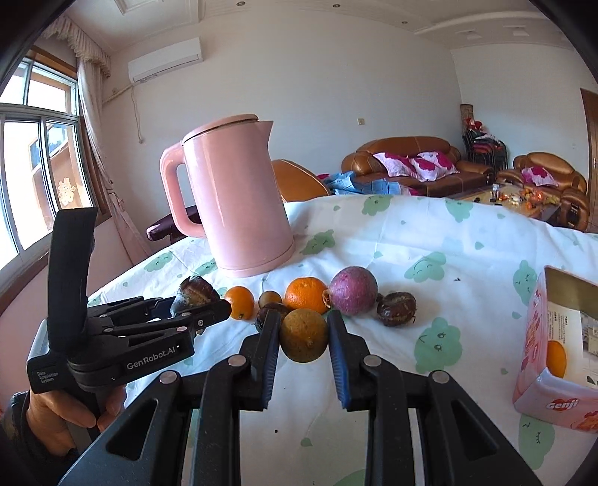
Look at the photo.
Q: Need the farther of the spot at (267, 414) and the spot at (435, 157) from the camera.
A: spot at (435, 157)
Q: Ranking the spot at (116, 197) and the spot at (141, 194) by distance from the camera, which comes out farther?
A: spot at (141, 194)
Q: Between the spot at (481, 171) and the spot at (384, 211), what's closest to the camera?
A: spot at (384, 211)
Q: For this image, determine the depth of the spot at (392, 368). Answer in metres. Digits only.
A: 0.07
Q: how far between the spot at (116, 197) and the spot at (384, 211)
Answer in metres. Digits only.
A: 2.36
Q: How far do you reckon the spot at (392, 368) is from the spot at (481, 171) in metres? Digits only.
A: 3.51
